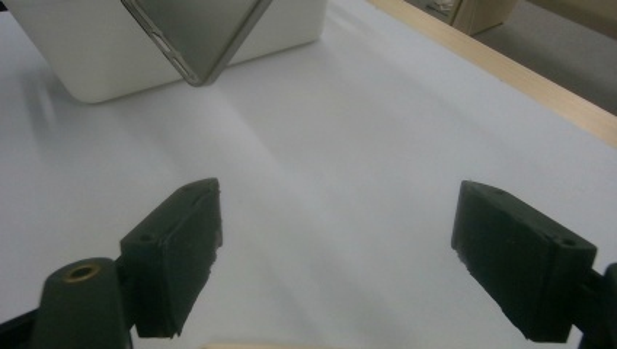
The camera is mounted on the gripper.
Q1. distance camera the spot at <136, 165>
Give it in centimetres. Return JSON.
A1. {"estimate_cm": 24.3}

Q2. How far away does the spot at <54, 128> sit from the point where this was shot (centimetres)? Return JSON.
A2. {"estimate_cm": 25.9}

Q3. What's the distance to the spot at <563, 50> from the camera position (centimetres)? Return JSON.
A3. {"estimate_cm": 183.4}

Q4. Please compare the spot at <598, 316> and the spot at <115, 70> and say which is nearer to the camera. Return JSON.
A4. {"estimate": "spot at <598, 316>"}

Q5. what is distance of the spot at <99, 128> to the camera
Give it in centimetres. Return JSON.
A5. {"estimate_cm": 26.3}

